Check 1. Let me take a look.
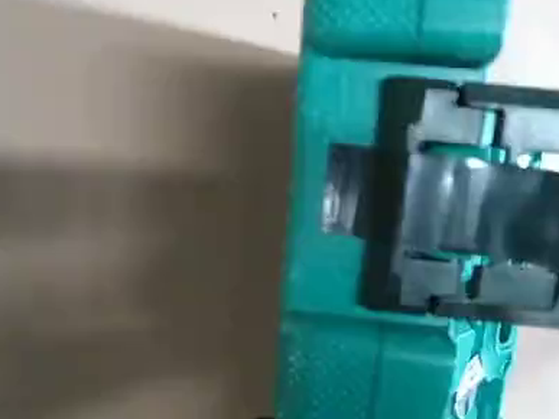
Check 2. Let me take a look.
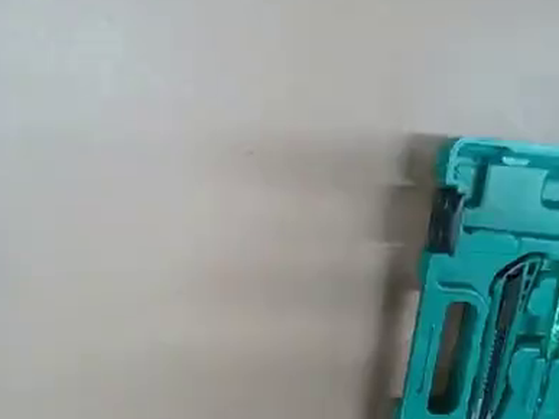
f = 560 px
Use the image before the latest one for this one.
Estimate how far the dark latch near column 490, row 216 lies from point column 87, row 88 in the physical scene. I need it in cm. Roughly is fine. 19
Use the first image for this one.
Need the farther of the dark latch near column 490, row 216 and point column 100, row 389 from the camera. point column 100, row 389
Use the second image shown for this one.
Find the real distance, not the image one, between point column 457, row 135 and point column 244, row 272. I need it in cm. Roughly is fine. 20
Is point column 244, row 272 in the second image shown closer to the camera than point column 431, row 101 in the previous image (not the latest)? nope
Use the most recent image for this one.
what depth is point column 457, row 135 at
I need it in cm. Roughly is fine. 44
